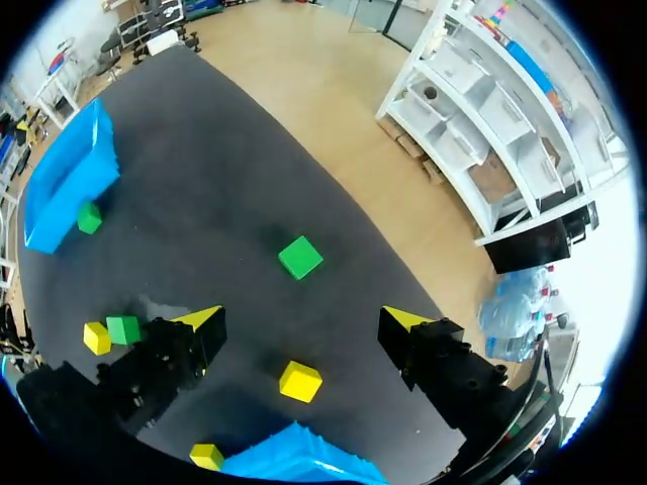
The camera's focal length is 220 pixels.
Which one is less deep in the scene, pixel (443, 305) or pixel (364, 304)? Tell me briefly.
Looks like pixel (364, 304).
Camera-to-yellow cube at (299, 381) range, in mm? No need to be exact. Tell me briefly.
Depth: 163 millimeters.
